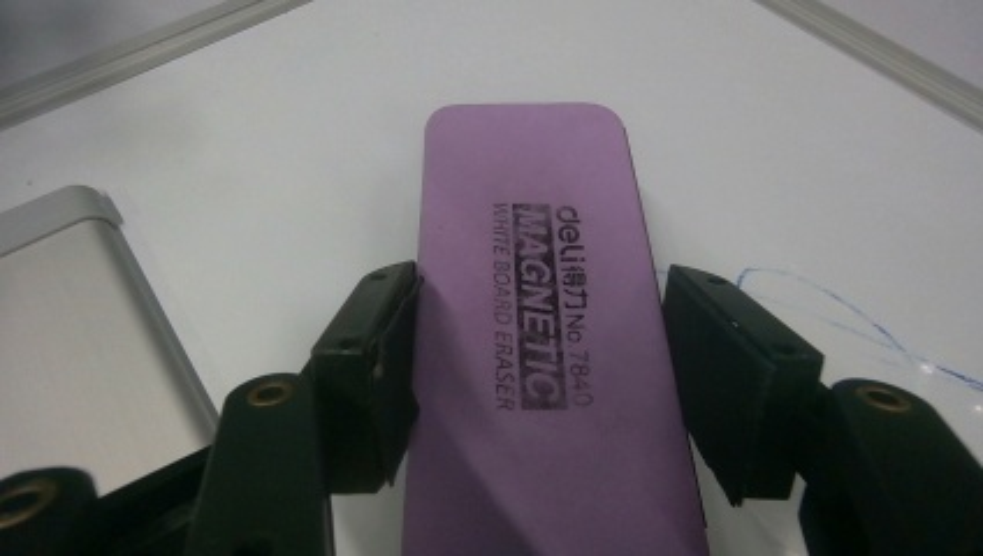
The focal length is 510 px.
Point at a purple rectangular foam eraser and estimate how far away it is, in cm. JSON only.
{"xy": [550, 471], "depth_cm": 7.5}
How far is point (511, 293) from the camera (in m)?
0.088
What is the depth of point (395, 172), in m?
0.154
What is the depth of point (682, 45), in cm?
18.3
